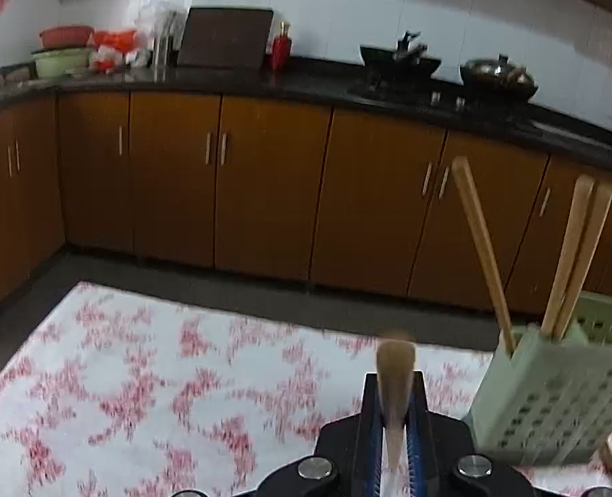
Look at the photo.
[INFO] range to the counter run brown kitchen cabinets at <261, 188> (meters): 1.5
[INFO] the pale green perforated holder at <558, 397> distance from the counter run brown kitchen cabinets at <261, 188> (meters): 1.3
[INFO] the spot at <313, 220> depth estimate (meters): 1.5
